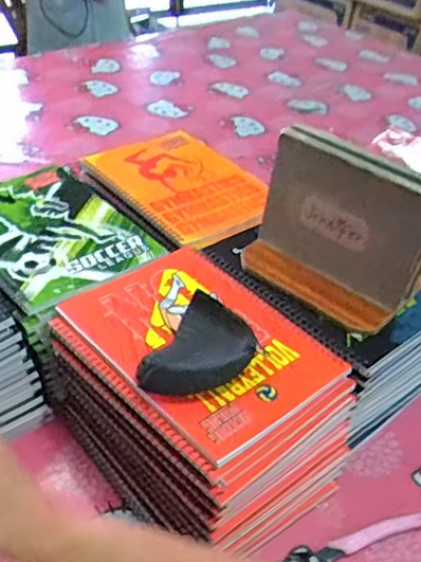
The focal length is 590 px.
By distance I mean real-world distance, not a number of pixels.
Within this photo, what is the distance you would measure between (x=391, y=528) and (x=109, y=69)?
3.496 feet

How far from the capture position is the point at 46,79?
46.23 inches

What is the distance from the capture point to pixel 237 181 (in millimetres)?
679

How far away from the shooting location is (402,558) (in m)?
0.46

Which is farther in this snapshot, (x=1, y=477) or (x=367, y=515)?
(x=367, y=515)

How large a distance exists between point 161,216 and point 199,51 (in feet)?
3.00

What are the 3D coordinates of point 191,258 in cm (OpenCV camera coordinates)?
(-1.7, -2.0, 55.9)

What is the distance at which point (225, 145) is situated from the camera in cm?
102.3

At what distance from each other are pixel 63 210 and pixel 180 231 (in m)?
0.12

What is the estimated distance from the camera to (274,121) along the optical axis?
3.730ft

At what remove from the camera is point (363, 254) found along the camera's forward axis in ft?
1.69

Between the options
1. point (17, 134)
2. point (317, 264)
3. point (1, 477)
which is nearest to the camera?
point (1, 477)

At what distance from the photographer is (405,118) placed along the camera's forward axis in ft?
3.80

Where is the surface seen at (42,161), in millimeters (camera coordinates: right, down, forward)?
(-252, -178, 908)

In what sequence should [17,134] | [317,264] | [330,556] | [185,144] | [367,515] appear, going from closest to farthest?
[330,556]
[367,515]
[317,264]
[185,144]
[17,134]

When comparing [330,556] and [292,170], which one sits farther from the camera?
[292,170]

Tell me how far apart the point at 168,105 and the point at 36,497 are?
36.17 inches

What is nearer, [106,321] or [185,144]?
[106,321]

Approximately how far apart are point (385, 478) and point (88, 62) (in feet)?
3.46

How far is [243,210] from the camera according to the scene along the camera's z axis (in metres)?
0.63

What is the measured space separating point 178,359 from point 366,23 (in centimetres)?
239.2

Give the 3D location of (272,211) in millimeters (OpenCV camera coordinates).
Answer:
(57, -64, 560)

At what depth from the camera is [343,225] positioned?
1.699ft
